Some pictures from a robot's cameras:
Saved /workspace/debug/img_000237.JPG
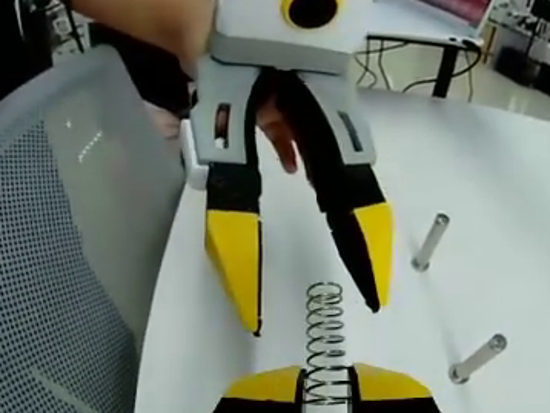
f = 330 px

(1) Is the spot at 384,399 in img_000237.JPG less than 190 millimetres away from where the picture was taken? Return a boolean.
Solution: true
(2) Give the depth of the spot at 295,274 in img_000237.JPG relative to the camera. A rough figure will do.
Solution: 258 millimetres
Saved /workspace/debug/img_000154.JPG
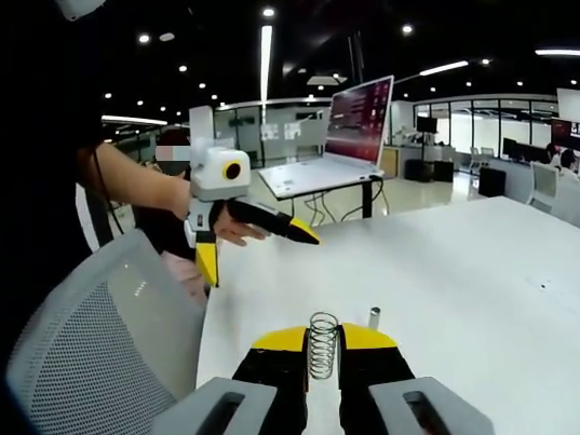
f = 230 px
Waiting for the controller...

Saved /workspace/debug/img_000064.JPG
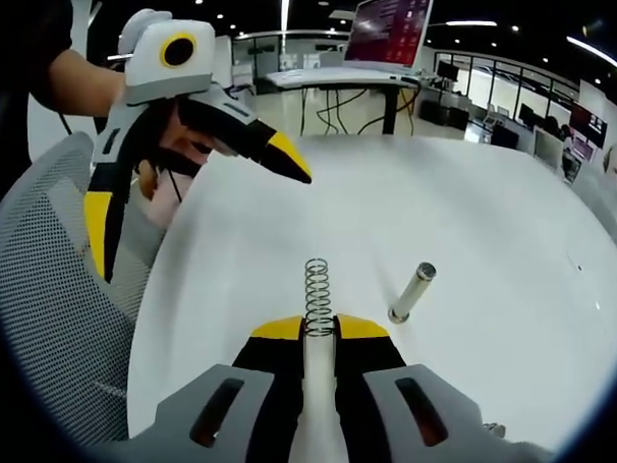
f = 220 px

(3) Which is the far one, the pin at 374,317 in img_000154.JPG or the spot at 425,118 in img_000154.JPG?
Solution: the spot at 425,118 in img_000154.JPG
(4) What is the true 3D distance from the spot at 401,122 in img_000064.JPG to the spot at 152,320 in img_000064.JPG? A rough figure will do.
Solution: 4361 millimetres
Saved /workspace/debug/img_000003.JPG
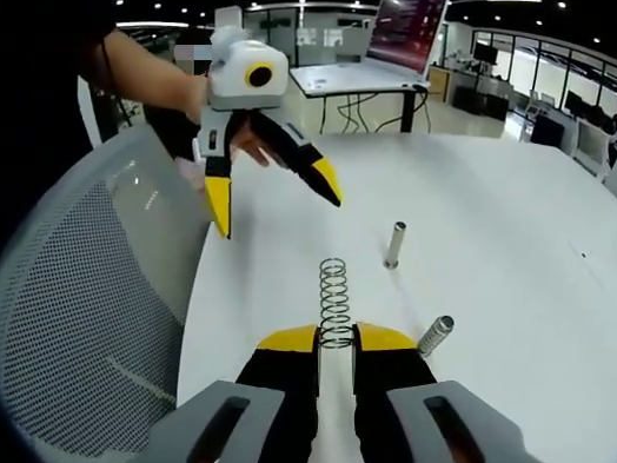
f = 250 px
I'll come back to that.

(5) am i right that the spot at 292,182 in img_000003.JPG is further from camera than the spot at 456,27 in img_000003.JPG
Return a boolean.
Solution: false
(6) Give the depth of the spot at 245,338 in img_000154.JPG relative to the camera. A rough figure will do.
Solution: 278 millimetres
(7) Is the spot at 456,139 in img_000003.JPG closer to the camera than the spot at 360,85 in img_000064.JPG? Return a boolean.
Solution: false
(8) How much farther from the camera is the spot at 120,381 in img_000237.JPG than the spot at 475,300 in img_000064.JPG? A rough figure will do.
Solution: 54 millimetres
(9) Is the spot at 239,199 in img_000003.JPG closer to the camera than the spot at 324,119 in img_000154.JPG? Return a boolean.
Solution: true
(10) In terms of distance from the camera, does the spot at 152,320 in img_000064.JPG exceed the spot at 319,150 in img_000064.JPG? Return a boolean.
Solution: false
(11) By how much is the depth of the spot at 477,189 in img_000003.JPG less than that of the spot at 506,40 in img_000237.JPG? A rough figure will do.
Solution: 3057 millimetres
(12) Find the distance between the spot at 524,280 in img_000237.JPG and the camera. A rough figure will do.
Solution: 245 millimetres
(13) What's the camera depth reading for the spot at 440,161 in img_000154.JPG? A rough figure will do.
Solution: 4236 millimetres
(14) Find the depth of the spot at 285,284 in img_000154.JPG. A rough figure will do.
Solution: 396 millimetres
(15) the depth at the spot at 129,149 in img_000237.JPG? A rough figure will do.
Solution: 280 millimetres
